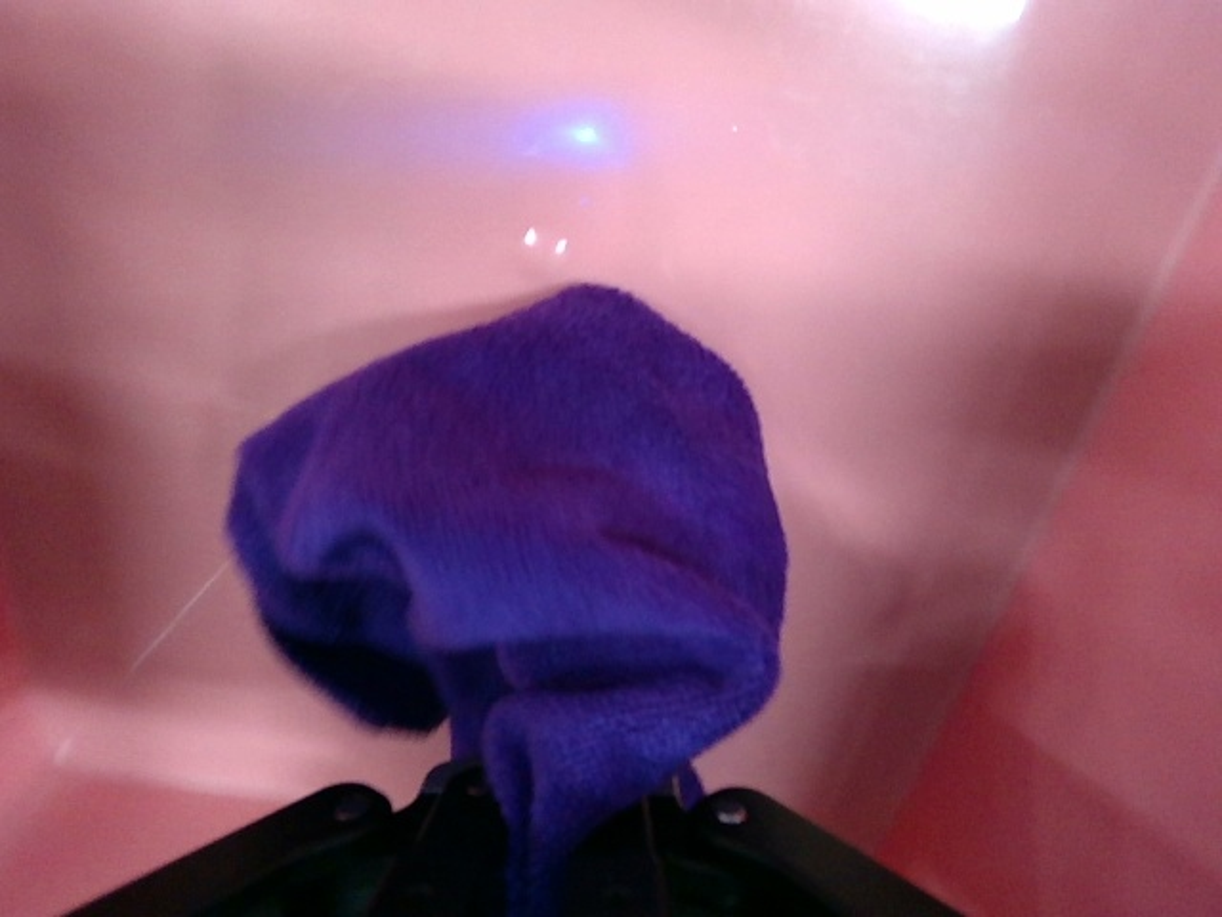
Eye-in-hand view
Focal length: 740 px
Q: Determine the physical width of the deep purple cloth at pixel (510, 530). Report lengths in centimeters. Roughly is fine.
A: 10 centimeters
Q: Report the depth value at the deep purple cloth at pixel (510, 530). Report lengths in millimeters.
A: 102 millimeters
